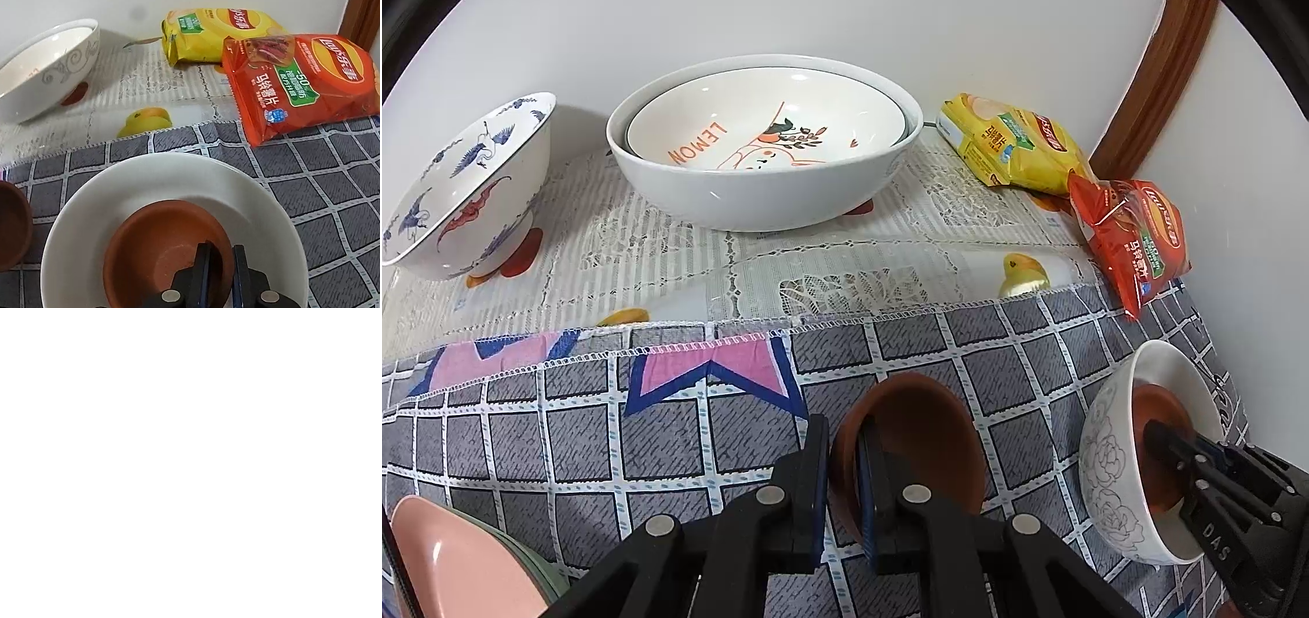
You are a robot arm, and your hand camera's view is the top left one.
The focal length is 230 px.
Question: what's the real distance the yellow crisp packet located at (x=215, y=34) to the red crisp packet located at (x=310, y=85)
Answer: It comes to 135 mm.

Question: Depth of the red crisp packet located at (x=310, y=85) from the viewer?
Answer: Around 175 mm.

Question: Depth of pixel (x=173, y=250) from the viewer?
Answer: I'd estimate 120 mm.

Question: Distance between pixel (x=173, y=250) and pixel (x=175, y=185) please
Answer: I get 36 mm.

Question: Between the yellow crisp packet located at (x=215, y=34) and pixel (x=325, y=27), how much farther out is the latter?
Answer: by 111 mm

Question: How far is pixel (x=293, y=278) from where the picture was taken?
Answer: 81 mm from the camera.

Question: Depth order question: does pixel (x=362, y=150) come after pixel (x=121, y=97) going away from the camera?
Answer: no

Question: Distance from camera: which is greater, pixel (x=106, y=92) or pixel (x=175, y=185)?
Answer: It's pixel (x=106, y=92).

